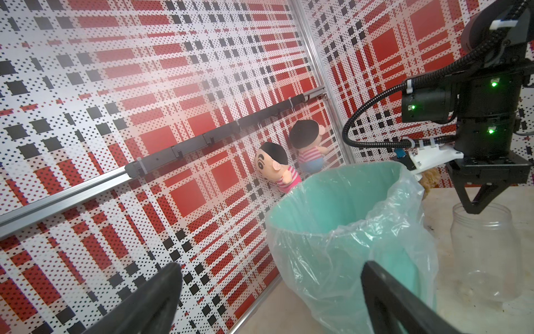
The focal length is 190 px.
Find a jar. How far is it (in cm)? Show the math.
Pixel: (486, 242)
Edges: (482, 211), (491, 299)
Span in pixels = sqrt((491 - 482)^2 + (299 - 211)^2) = 88 px
True span: about 15.0 cm
Distance from the camera = focal length * true span / span in pixels = 190 * 15.0 / 88 = 32.4 cm
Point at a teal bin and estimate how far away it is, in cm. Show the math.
Pixel: (314, 237)
Edges: (277, 265), (429, 234)
Span in pixels = sqrt((429 - 277)^2 + (265 - 234)^2) = 155 px
True span: about 21.4 cm
Distance from the camera = focal length * true span / span in pixels = 190 * 21.4 / 155 = 26.2 cm
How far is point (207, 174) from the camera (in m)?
0.528
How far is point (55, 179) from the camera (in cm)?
35.1
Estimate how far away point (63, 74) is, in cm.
37.1
